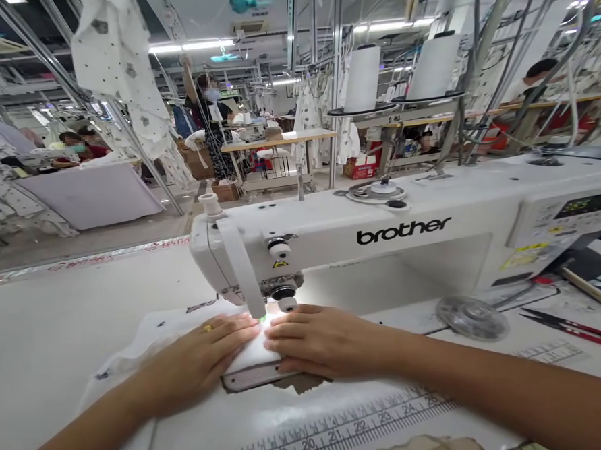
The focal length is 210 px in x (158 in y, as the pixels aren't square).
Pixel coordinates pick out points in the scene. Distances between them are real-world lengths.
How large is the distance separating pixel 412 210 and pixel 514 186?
0.373ft

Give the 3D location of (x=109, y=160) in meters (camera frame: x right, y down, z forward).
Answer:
(-1.993, -0.898, 1.979)

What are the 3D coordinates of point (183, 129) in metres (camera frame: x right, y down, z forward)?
(-3.283, -3.541, 5.571)

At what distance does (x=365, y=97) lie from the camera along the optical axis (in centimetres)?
38.2

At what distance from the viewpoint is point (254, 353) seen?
0.795 ft

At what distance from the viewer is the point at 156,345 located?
239mm

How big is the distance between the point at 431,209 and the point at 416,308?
0.209 meters

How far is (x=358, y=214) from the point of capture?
0.189 metres

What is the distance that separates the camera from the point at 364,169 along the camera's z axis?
280.7 centimetres

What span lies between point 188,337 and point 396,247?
273mm

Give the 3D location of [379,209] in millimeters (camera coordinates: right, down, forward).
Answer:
(67, -18, 191)

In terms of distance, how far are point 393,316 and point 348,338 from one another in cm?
11.1

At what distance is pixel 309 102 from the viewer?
2.341 metres

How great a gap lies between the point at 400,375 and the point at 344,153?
2.682 metres

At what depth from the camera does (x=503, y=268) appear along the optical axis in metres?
0.305

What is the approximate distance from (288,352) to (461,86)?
0.640m

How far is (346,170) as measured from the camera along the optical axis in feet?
9.589

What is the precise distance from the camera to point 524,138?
11.498ft
